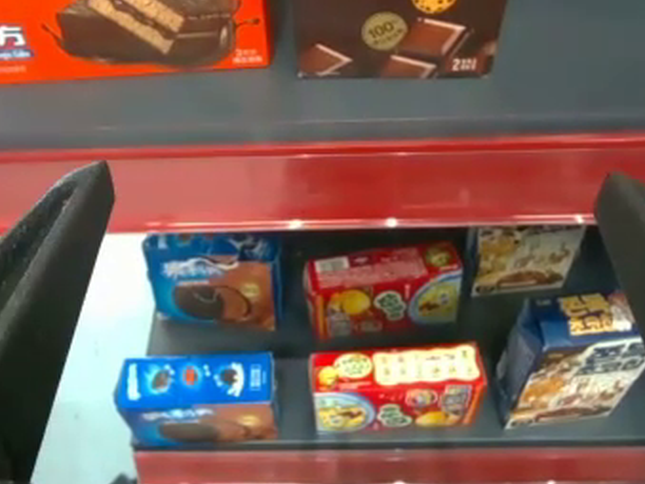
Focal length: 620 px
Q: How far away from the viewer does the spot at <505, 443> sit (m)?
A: approx. 0.563 meters
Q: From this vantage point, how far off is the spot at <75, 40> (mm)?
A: approx. 273 millimeters
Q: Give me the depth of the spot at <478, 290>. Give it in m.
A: approx. 0.657 meters
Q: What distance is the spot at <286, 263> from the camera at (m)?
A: approx. 0.654 meters
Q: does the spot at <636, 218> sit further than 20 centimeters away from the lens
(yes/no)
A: no
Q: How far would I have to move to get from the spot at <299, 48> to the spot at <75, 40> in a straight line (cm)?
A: approx. 9.9 centimeters
